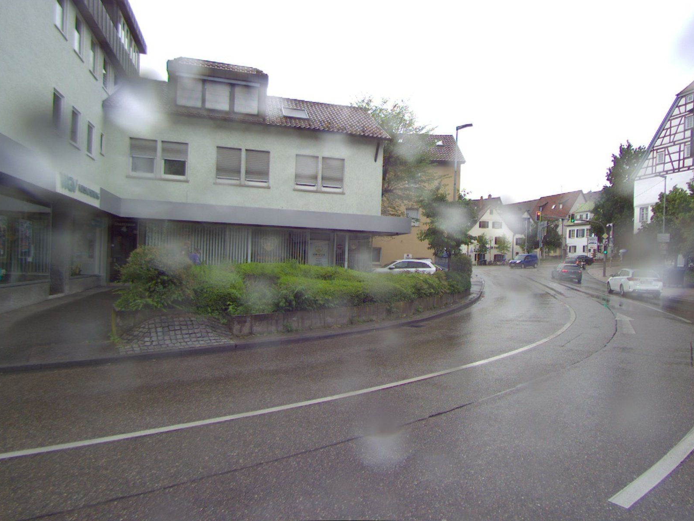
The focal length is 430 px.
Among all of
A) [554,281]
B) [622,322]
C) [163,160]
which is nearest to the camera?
[622,322]

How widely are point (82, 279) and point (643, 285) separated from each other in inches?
1001

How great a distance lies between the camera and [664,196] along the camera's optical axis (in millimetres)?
37784

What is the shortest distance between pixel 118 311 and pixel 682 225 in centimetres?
3666

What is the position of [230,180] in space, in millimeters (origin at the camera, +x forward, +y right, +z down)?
(17757, -4836, -3166)

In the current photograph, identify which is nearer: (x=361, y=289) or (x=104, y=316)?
(x=104, y=316)

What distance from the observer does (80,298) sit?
39.0 ft

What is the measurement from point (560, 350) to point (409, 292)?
5.97m

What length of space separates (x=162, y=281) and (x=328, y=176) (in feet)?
37.5

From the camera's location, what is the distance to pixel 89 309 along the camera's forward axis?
1038cm

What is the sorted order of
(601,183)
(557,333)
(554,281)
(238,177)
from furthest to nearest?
(601,183)
(554,281)
(238,177)
(557,333)

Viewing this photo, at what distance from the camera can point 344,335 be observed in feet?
35.4

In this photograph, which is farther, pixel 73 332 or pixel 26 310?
pixel 26 310

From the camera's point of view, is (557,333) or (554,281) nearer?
(557,333)

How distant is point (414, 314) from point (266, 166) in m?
9.37

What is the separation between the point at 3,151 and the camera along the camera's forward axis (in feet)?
26.0

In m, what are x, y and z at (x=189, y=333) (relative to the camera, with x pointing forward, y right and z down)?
(8.23, -3.02, 1.35)

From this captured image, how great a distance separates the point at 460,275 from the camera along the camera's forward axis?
19.0 metres

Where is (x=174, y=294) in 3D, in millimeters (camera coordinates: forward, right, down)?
(8494, -3407, 653)

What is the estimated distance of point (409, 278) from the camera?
46.3 ft

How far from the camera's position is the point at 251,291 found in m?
9.05

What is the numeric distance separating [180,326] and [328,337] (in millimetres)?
3665

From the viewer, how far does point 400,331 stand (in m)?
12.8
